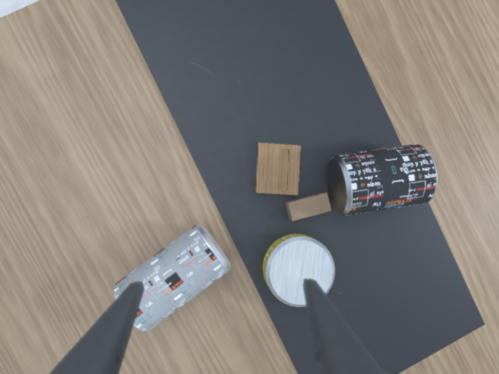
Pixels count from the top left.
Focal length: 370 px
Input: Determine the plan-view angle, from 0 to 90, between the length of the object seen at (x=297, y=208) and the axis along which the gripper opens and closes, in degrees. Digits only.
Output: 13
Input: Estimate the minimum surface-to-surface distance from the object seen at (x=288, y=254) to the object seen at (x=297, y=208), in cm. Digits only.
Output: 1.8
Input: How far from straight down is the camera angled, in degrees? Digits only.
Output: 6
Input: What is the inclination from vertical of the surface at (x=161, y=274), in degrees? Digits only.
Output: 67
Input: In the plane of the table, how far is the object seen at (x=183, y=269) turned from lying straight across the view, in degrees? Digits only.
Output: 36
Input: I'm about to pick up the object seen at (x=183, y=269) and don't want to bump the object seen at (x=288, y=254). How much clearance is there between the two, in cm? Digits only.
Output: 4.3
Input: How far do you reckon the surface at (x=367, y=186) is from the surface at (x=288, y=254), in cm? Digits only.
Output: 12.0
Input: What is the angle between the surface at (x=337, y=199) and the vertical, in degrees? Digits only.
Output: 0
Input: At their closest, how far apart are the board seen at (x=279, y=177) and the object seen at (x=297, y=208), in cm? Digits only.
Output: 0.5
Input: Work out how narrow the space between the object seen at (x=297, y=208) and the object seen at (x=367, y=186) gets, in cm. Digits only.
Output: 0.3
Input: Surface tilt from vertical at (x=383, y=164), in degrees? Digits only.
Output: 62
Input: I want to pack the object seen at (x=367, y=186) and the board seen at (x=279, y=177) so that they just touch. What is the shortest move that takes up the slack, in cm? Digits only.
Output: 3.5
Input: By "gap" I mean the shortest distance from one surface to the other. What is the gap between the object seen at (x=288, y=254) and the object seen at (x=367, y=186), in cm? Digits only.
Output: 4.2
